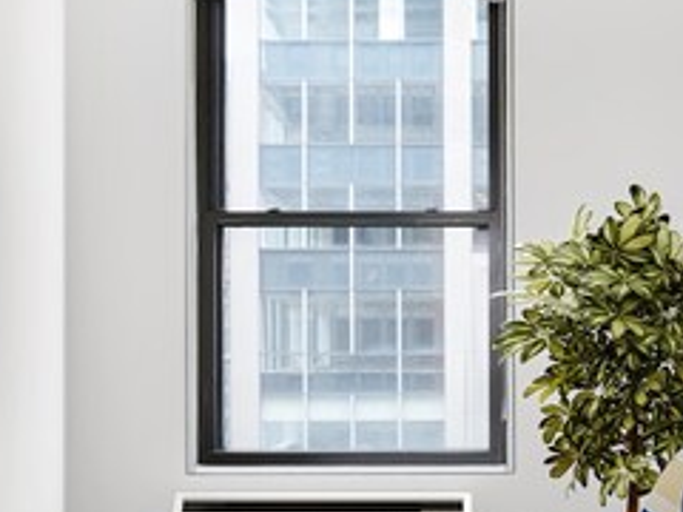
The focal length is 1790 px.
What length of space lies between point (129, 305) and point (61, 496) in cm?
75

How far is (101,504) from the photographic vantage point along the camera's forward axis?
671cm

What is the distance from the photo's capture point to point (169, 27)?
682cm

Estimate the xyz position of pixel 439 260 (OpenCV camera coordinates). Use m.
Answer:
(0.38, 0.02, 6.91)

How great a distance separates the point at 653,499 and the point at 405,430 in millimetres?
2743

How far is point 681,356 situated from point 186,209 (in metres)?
2.06

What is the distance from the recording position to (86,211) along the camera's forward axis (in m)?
6.79

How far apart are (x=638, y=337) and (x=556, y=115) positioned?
4.32 ft

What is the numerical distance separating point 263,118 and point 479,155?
85 centimetres

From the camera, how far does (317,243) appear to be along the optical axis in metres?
6.95

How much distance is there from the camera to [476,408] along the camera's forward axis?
6870 millimetres

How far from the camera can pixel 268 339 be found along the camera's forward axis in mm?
6936

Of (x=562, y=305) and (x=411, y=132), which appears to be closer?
(x=562, y=305)

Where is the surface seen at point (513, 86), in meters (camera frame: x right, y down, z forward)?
(0.65, -0.63, 6.71)

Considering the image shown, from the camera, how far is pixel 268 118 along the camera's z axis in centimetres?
696

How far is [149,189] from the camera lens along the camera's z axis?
6796mm

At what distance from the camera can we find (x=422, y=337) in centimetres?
691

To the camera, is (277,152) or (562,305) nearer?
(562,305)

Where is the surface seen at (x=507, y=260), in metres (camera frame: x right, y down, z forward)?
(0.63, 0.02, 6.75)

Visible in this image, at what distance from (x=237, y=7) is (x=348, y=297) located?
3.91 feet
